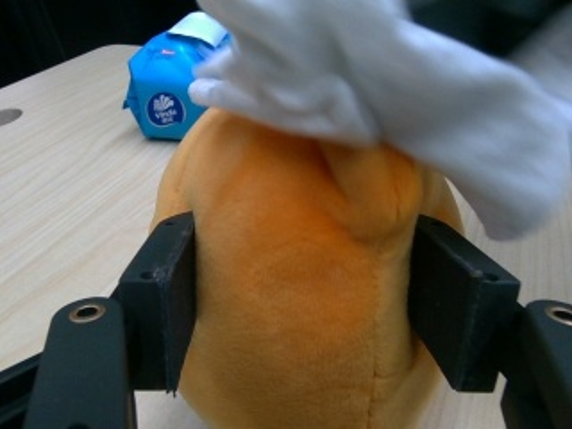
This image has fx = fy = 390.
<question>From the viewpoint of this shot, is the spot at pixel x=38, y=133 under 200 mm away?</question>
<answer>no</answer>
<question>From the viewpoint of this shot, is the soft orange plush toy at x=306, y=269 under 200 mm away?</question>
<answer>yes</answer>
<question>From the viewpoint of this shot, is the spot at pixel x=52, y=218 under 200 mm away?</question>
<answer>no</answer>
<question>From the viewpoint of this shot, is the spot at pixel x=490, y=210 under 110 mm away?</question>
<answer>yes</answer>
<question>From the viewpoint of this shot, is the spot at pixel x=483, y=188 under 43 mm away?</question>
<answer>no</answer>
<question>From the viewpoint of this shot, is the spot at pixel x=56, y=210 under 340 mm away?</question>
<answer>yes</answer>
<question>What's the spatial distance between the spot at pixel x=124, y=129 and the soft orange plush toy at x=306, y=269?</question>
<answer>around 334 mm</answer>
